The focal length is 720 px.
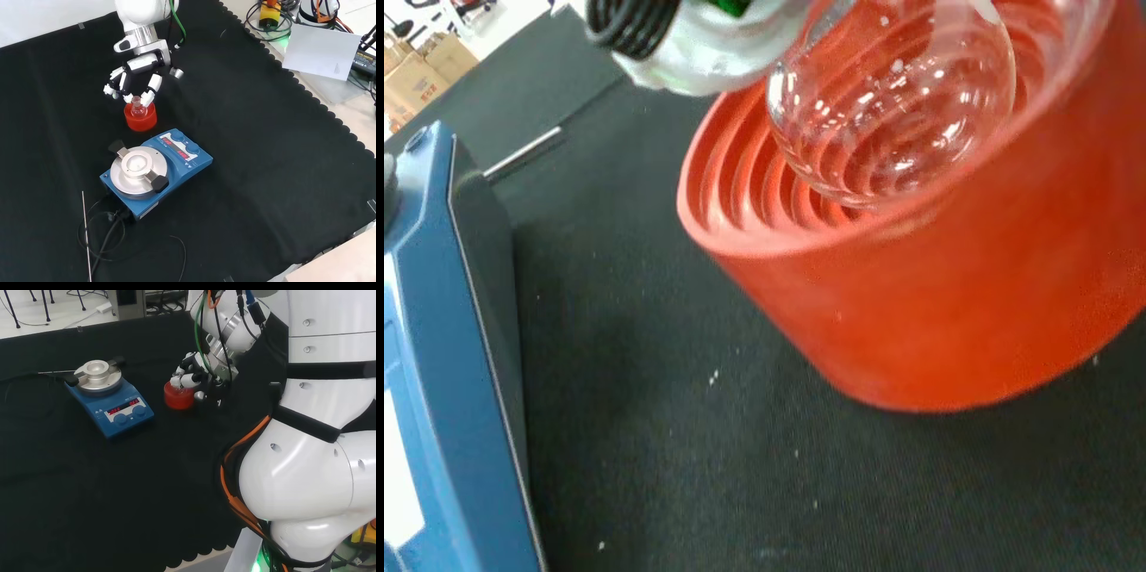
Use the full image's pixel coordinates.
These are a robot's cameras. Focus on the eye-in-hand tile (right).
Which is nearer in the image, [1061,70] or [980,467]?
[1061,70]

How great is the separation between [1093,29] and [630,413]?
147 mm

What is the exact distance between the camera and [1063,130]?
0.353ft

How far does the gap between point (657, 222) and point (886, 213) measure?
167 millimetres

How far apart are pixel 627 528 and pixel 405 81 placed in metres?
4.761

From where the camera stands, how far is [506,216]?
1.174 ft

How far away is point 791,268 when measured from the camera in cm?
12.2

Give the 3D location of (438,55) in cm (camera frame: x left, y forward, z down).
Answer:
(179.1, 398.8, -126.0)

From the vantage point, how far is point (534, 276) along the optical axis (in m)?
0.300

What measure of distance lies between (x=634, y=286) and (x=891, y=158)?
0.130 meters

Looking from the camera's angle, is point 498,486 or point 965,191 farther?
point 498,486

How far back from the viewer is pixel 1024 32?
0.144 metres

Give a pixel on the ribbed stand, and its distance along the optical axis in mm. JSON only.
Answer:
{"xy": [943, 298], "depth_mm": 120}

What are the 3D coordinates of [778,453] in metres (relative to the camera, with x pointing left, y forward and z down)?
(-0.002, 0.161, 0.037)

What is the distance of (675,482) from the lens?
0.174 m

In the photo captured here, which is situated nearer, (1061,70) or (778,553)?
(1061,70)

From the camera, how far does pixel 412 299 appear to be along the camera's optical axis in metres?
0.194

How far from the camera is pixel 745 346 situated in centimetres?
19.2
